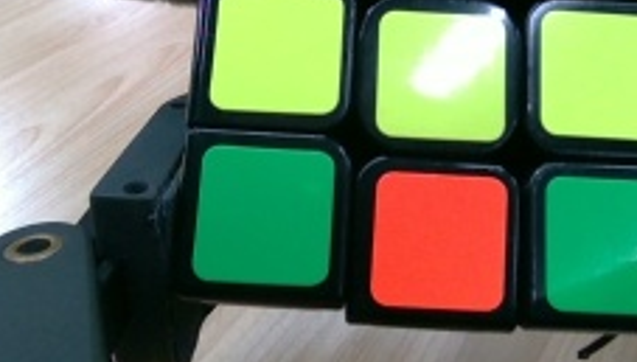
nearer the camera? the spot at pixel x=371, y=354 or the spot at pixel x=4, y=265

the spot at pixel x=4, y=265

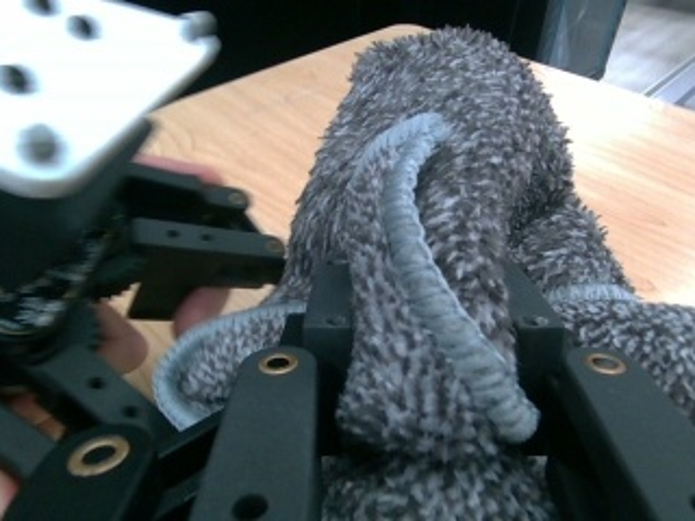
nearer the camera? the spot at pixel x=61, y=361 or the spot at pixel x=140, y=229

the spot at pixel x=61, y=361

